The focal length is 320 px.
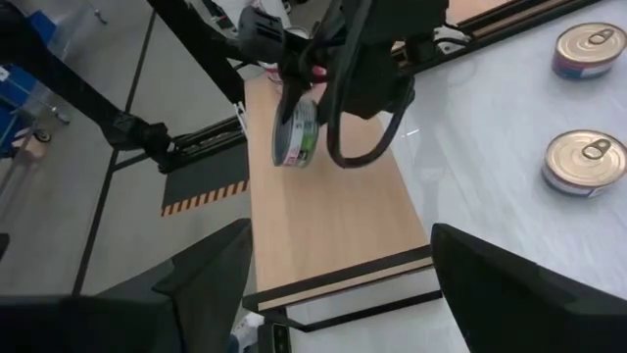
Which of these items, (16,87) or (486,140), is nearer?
(486,140)

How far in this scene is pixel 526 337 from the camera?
0.216 feet

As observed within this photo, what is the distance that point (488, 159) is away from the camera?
0.500 meters

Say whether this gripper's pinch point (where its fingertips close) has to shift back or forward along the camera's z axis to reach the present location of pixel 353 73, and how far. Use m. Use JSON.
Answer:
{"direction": "forward", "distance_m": 0.137}

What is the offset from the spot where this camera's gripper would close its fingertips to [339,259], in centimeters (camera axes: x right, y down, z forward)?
(1.6, 6.9, 23.7)

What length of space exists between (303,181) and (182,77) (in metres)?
2.574

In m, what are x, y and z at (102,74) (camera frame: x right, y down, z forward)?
(-2.142, -1.055, 3.171)

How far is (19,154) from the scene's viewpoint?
2.736 metres

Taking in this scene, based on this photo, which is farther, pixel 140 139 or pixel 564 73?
pixel 140 139

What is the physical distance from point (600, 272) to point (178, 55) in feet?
10.317

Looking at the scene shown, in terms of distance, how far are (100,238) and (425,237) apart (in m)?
2.264

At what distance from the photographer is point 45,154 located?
112.59 inches

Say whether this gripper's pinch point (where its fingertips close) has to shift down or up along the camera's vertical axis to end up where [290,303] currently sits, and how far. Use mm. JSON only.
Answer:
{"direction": "down", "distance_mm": 113}

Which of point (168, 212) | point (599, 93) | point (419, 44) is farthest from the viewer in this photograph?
point (168, 212)

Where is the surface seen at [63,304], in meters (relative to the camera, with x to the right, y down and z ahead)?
(-0.028, 0.014, 0.034)

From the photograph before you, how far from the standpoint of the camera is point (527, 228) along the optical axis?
431mm

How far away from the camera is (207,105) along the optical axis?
228.0 centimetres

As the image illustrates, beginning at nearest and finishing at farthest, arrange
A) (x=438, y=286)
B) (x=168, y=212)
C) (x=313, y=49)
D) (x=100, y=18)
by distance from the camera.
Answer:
(x=313, y=49) < (x=438, y=286) < (x=168, y=212) < (x=100, y=18)

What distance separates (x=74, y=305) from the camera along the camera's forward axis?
3.5 centimetres

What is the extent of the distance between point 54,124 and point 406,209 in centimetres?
384.9

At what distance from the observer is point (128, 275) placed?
176.3cm

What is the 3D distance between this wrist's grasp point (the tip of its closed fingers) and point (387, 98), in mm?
184

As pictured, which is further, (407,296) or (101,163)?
(101,163)

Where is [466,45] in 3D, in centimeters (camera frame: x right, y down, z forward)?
(29.2, -25.6, 60.6)

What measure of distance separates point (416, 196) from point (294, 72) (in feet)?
1.037

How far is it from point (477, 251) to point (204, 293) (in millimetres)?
68

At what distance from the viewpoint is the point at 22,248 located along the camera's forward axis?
7.401 ft
